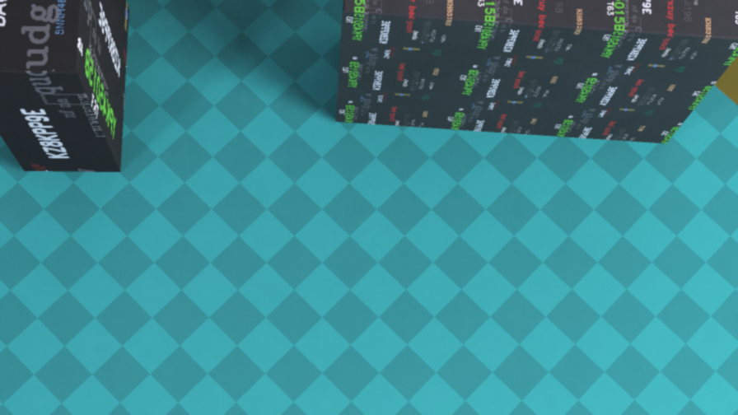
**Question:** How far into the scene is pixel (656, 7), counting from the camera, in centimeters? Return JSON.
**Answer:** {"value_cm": 64.1}

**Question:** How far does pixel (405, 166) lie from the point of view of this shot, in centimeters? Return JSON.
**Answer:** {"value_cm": 77.5}

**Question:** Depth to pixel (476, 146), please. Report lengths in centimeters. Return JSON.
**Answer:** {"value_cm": 78.1}

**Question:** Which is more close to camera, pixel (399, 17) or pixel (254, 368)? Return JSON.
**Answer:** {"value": "pixel (399, 17)"}

